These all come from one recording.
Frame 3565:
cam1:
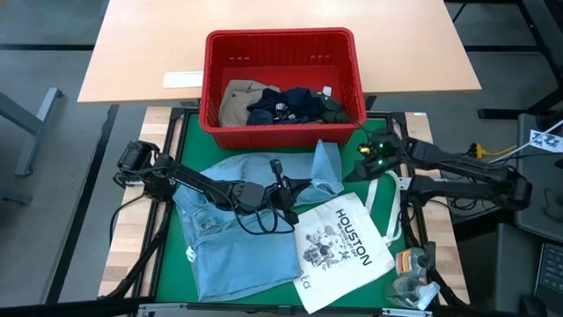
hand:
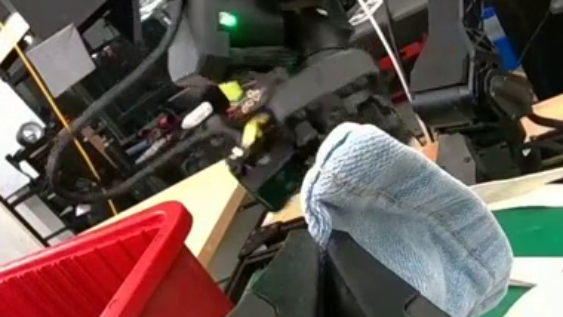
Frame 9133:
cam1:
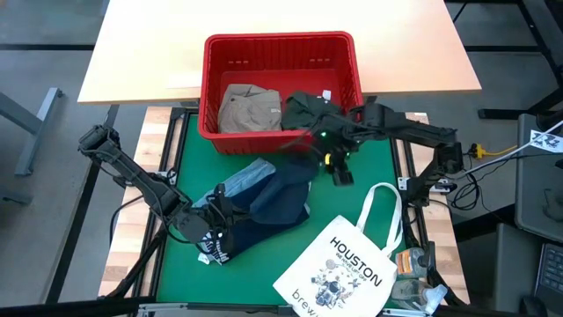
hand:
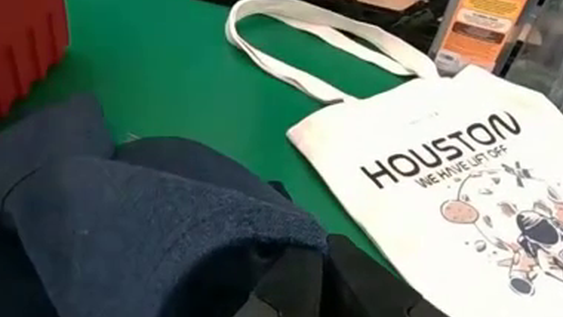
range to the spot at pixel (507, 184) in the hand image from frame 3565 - 47.4cm
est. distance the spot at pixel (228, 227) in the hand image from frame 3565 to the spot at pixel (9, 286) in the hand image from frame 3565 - 43.4cm
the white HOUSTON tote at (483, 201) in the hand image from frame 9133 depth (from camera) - 44.0cm
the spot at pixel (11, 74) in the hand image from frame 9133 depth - 43.3cm
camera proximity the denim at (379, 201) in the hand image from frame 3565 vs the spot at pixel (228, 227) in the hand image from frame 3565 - the denim at (379, 201) in the hand image from frame 3565
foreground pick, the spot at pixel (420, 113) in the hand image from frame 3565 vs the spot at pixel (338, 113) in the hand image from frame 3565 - the spot at pixel (338, 113) in the hand image from frame 3565
